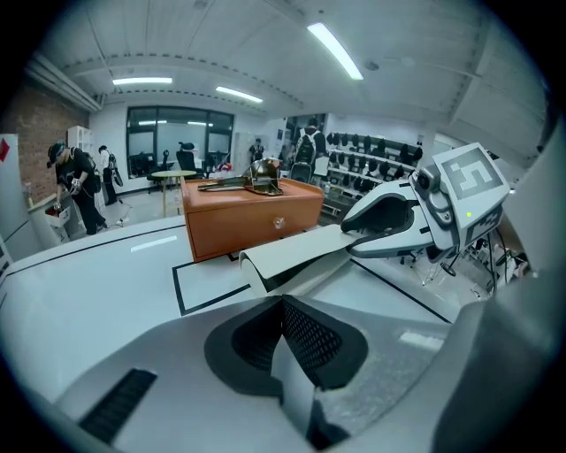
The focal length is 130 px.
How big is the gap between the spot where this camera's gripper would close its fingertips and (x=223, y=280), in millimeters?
76

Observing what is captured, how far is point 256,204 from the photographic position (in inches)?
6.65

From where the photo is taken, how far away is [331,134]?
2.48 m

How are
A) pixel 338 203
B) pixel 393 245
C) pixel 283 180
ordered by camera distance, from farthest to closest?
pixel 338 203
pixel 283 180
pixel 393 245

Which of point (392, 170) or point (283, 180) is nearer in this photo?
point (283, 180)

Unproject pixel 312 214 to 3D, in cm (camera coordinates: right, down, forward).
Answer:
(6.1, -2.7, 26.2)

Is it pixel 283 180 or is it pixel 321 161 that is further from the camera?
pixel 321 161

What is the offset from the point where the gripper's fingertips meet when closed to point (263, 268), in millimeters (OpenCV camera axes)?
(-25, -16, 10)

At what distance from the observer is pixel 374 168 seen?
2169 millimetres

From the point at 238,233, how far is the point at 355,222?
161 mm

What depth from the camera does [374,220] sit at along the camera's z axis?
0.17m

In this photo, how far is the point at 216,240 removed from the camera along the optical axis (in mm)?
151

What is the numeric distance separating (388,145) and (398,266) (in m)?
2.17

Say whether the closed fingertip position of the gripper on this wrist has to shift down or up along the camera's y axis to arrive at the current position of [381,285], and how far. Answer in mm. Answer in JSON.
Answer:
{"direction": "down", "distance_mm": 27}

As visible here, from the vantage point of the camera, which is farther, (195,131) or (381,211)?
(195,131)

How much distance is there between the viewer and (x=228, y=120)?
145.07 inches

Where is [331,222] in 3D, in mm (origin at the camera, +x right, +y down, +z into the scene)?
(613, -69, 1602)

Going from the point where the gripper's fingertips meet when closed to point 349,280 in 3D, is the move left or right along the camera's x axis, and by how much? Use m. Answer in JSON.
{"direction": "right", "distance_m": 0.082}

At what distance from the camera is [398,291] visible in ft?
0.47

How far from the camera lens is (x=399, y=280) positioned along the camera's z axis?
160 mm

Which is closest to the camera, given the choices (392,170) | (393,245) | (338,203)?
(393,245)

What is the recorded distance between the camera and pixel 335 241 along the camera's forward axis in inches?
6.86

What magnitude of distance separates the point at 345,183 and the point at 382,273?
302.2 cm

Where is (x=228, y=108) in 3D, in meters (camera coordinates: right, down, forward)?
(-1.778, -4.002, 3.383)

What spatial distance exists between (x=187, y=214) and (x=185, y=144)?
261.6cm

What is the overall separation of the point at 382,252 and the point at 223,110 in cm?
550.3

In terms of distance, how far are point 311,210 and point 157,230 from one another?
0.29m
